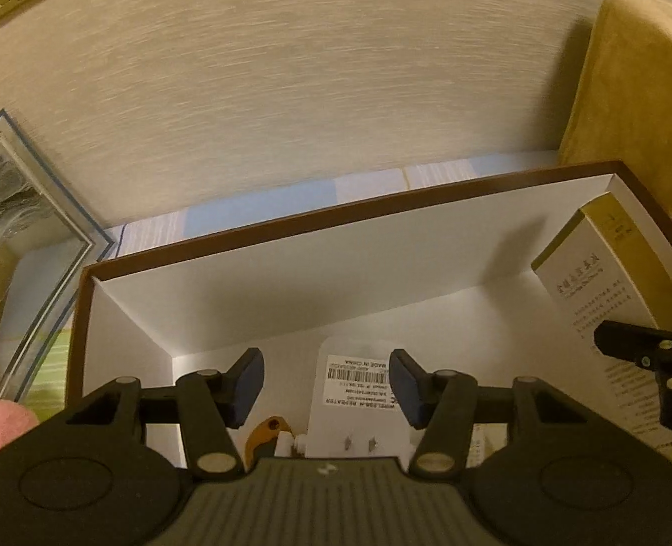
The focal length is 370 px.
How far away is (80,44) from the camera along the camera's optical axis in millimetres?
191

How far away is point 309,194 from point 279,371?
0.177 metres

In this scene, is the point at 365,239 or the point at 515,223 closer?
the point at 365,239

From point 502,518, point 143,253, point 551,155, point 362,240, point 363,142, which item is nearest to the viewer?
point 502,518

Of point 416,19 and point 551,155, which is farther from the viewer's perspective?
point 551,155

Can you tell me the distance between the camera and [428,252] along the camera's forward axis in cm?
21.7

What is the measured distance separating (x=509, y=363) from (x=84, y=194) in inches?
15.67

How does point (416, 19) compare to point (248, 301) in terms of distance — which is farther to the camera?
point (416, 19)

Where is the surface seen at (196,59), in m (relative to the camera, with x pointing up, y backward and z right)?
(0.162, -0.235, -0.106)

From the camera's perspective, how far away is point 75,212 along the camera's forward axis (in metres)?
0.274

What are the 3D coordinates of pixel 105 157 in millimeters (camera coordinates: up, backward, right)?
(103, -276, -206)

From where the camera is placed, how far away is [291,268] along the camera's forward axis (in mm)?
198

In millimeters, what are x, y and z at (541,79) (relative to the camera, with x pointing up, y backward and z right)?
(197, -302, 212)

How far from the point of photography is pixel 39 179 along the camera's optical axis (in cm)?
23.7

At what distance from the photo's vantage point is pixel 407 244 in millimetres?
205

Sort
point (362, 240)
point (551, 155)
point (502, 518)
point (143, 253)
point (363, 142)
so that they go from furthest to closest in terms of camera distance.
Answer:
point (551, 155) > point (363, 142) > point (362, 240) > point (143, 253) > point (502, 518)

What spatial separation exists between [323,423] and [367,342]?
0.256 feet

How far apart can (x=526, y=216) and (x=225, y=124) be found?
0.245m

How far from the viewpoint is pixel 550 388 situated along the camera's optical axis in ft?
0.271

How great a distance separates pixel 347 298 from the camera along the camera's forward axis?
24.0 centimetres

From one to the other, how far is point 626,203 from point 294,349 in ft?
0.848

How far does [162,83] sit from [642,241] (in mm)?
336

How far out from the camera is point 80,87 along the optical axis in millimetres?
218
